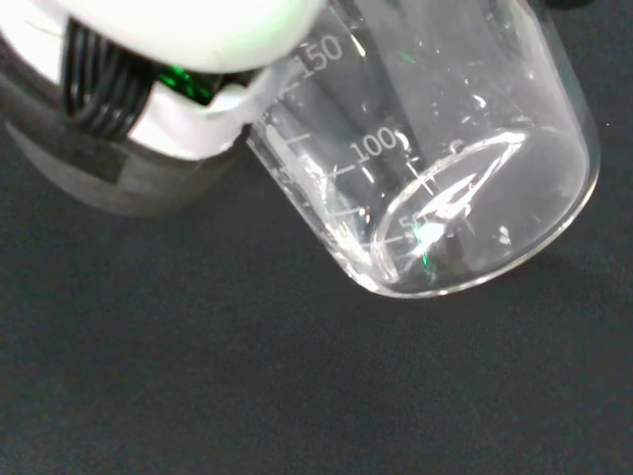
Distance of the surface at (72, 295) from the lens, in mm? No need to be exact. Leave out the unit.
221

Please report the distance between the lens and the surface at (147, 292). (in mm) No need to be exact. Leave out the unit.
225

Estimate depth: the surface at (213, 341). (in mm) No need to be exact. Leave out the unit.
223

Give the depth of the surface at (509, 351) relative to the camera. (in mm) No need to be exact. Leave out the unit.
238

